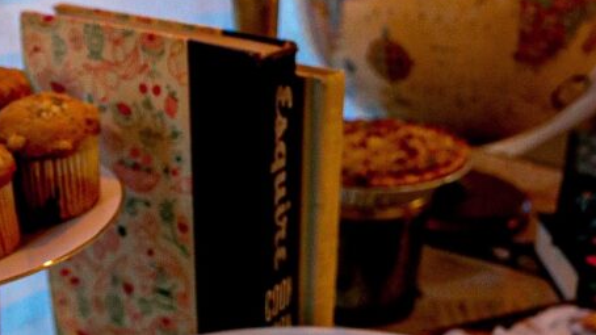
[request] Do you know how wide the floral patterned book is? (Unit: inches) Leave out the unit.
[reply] 8.0
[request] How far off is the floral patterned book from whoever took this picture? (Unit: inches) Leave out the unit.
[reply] 32.4
